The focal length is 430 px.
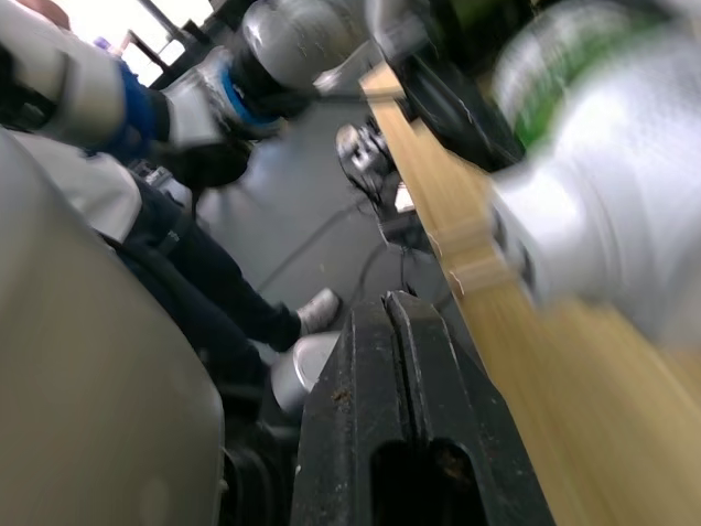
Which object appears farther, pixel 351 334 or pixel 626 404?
pixel 626 404

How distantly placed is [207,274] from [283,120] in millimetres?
708

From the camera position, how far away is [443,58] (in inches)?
5.87

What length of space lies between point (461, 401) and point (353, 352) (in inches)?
0.76

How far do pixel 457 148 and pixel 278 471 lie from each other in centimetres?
30.8

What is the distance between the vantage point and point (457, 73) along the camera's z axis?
0.14 meters

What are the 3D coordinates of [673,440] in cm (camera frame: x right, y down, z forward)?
(18.4, 10.1, 23.9)

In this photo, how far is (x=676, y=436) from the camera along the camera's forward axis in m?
0.24

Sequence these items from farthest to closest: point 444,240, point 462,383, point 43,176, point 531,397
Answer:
point 444,240 > point 531,397 > point 43,176 > point 462,383

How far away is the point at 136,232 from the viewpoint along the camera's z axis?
32.50 inches

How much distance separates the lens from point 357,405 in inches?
2.42

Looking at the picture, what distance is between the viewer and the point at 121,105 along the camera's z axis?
0.28 metres

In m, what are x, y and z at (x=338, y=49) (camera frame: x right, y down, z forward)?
(-0.007, -0.130, 0.259)

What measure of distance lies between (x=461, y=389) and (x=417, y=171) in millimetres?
451

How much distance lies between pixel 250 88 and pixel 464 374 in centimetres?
25.6

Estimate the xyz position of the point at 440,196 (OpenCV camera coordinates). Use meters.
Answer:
(0.095, -0.069, 0.450)

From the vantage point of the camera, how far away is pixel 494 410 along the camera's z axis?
0.06m

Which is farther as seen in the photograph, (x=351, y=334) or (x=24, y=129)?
(x=24, y=129)

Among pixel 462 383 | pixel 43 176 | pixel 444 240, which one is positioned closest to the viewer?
pixel 462 383

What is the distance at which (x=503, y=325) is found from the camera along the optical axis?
1.091ft

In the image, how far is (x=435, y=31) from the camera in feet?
0.50
